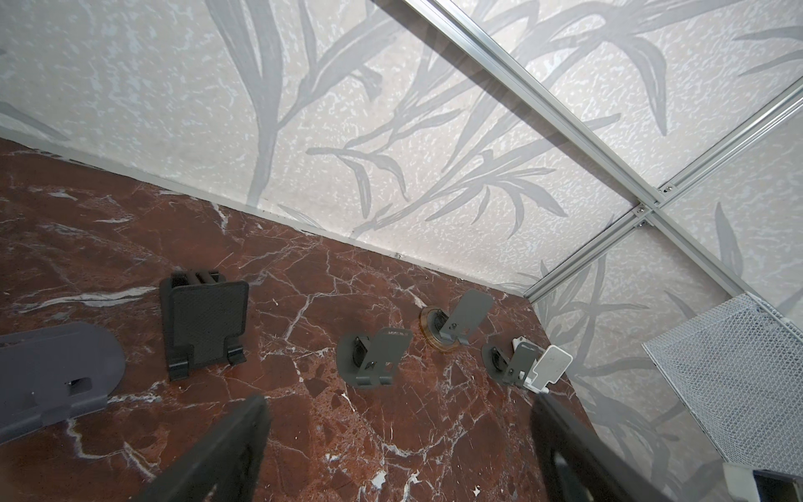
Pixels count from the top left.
Left/right offset of the stands at 377,356 with respect to the end effector? (Unit: m) No need to be exact.
=> 0.03m to the left
find the forward offset of the stands at 377,356 from the fingertips along the approach axis
(Unit: m) No need to be exact.
=> 0.22m
